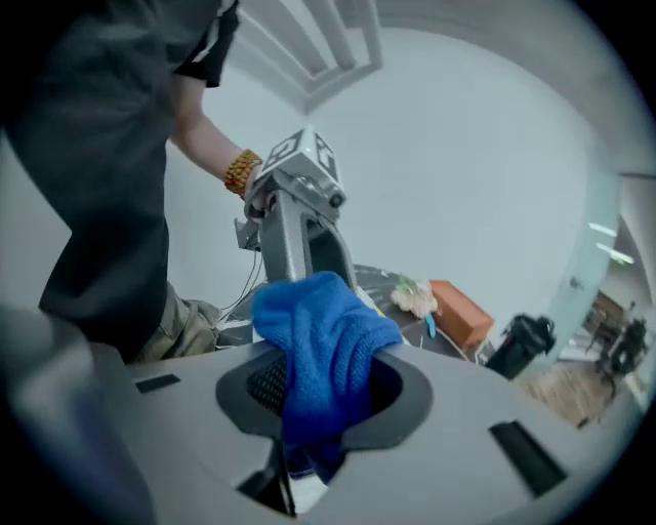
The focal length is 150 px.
1. Depth to the spot at (235, 332), please.
28.9 centimeters
2. In terms of distance from the camera, does the spot at (460, 321) exceed the spot at (297, 370)? Write 1 for yes and 0 for no.
1
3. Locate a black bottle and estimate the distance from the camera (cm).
Black bottle not found
4. What is the depth value of the blue cloth?
7.1 centimeters
